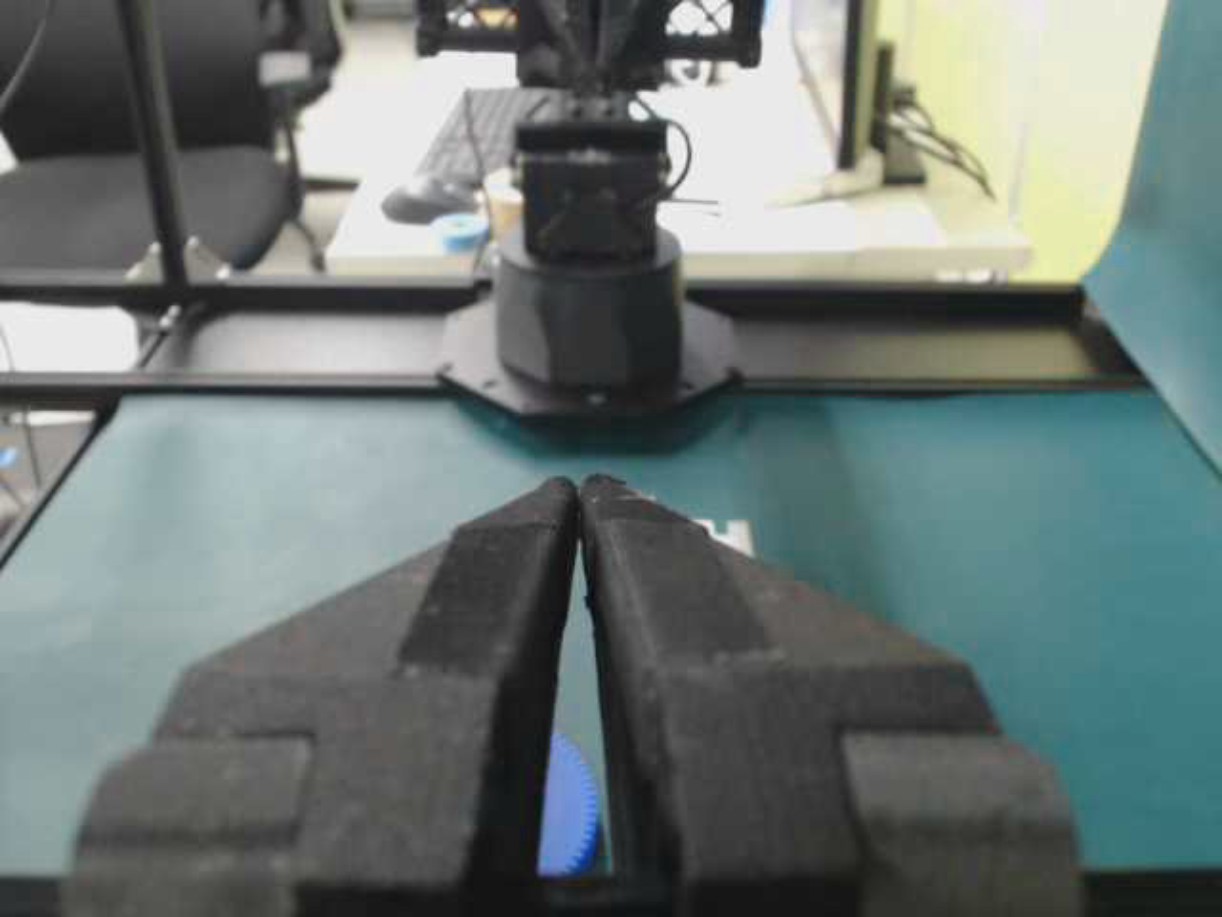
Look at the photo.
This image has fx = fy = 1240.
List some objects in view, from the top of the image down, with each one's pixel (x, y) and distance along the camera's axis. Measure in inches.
- black computer monitor: [835, 41], 42.0 in
- black computer mouse: [428, 197], 40.8 in
- black office chair: [75, 197], 65.9 in
- blue tape roll: [455, 234], 38.8 in

